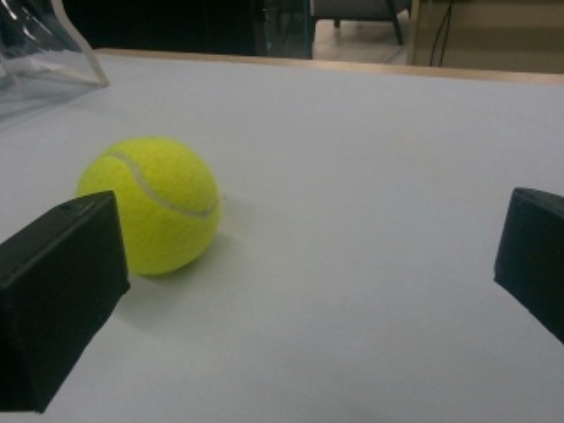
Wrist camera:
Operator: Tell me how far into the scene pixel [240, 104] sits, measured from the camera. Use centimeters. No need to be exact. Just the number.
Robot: 38
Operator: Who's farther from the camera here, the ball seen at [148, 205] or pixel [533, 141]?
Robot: pixel [533, 141]
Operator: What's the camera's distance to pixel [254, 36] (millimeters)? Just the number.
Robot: 1467
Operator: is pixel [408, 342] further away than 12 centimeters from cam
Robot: yes
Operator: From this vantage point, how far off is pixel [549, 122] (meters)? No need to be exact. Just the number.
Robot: 0.29
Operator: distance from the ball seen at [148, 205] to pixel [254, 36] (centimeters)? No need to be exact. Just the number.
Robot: 147
